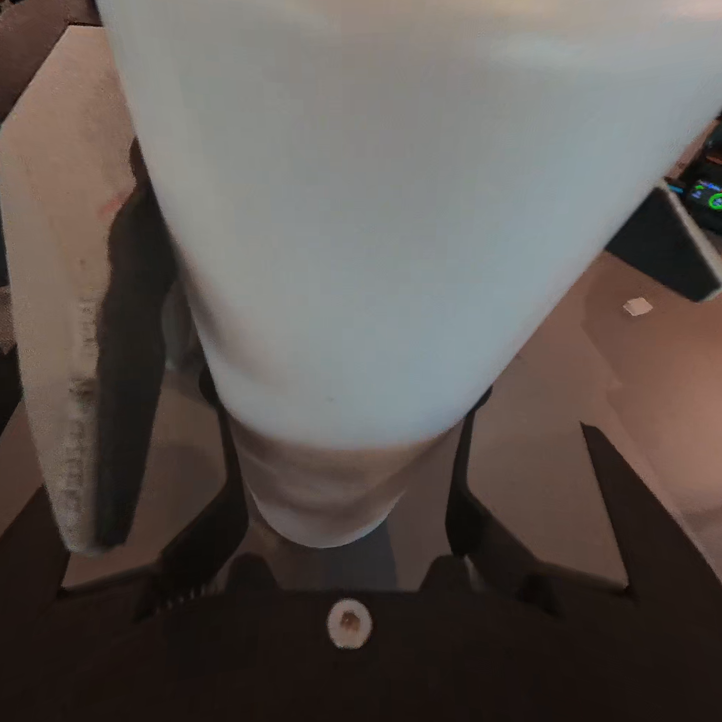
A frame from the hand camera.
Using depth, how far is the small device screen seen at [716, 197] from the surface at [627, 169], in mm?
453 millimetres
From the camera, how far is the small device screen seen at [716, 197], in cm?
36.3 centimetres
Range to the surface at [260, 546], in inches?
6.7 inches
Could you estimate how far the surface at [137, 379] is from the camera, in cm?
4.6 centimetres
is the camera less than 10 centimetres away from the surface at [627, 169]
yes
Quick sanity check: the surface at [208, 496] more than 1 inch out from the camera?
yes
